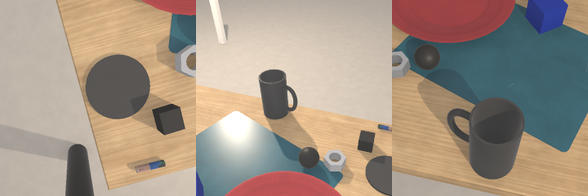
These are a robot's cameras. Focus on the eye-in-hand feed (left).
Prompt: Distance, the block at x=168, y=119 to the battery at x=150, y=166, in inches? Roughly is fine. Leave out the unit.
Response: 3

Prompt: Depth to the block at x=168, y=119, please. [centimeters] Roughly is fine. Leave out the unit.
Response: 34

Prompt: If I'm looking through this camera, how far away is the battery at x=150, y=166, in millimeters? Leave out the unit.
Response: 369

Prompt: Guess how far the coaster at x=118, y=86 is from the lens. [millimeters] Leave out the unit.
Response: 353

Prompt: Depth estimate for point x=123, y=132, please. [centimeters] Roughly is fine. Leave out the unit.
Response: 37

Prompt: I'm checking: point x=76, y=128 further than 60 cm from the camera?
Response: Yes

